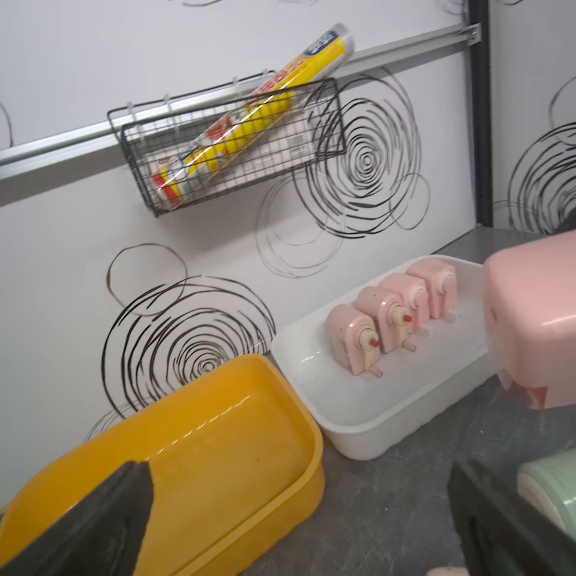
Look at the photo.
The gripper must shift which way to line up with the white tray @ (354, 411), left or right?
(1) left
(2) right
2
How far should I advance the hand so its fingertips are level with the white tray?
(1) 0.259 m
(2) 0.954 m
(3) 0.135 m
(4) 0.497 m
1
how far to the yellow box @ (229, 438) from the fingertips
(1) 0.187 m
(2) 0.407 m
2
tool tip to the pink pencil sharpener @ (571, 286), in tool frame
(1) 0.119 m to the right, 0.026 m up, 0.063 m forward
(2) 0.119 m to the right, 0.026 m down, 0.063 m forward
(3) 0.119 m to the left, 0.026 m down, 0.063 m forward
(4) 0.119 m to the left, 0.026 m up, 0.063 m forward
1
